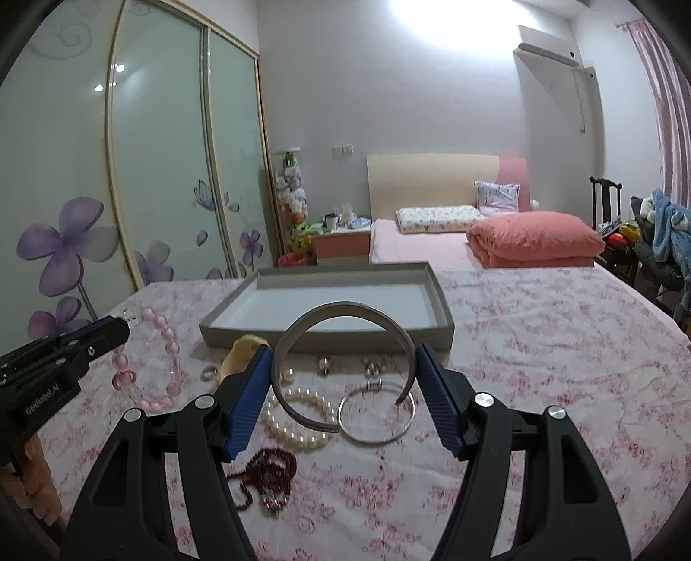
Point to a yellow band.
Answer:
(242,352)

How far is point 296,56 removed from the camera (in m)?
1.766

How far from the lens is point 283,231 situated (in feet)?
7.516

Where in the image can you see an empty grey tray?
[439,298]

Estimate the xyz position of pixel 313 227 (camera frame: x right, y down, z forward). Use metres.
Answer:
(-0.253, -0.428, 2.121)

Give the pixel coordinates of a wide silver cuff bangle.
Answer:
(341, 310)

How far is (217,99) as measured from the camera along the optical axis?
4.440ft

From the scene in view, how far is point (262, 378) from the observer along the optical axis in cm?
10.4

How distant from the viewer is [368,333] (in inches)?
11.10

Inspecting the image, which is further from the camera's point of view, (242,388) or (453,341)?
(453,341)

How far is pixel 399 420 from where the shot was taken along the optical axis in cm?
20.6

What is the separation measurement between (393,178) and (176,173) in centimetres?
162.8

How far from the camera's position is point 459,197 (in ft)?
6.682

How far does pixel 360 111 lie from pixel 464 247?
145.4cm

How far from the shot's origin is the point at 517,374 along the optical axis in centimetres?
22.3

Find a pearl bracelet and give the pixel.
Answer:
[314,439]

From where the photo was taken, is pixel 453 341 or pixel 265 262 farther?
pixel 265 262

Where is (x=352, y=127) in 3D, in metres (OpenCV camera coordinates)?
(0.060, -1.305, 2.009)

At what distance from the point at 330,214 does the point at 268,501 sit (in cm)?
223.3

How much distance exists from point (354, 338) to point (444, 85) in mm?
2429

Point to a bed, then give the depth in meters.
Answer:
[432,242], 1.615 meters

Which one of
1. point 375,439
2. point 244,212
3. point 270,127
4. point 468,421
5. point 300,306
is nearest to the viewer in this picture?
point 468,421

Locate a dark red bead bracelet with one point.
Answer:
(268,473)
